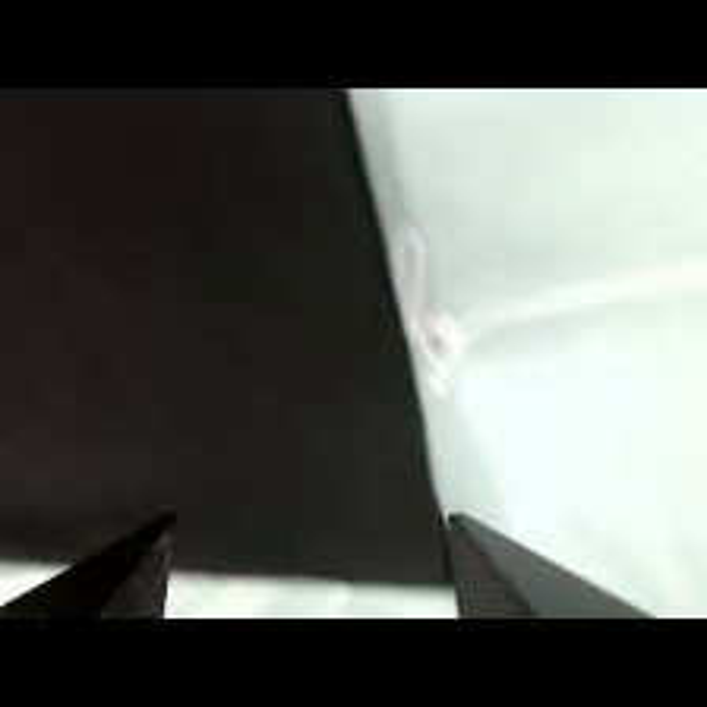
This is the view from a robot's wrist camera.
(1) Find the distance between the spot at (459, 348) and the camera. I need it in cm. Number only.
Solution: 20.4
(2) Find the distance between the spot at (449, 402) and the camera. I need it in cm. Number only.
Solution: 21.4
(3) Find the distance between the spot at (96, 194) and the camera. I need it in cm. Number only.
Solution: 23.5
(4) Find the distance between the spot at (203, 190) and the camera. I need it in cm. Number only.
Solution: 21.7
(5) Find the distance between the spot at (140, 159) and the camera. I need it in cm. Number only.
Solution: 22.2
(6) Find the distance between the spot at (206, 209) and the camera. I need it in cm. Number only.
Solution: 22.0
(7) Calculate the distance from the spot at (459, 348) to the spot at (203, 190). I need it in cm. Number only.
Solution: 8.9
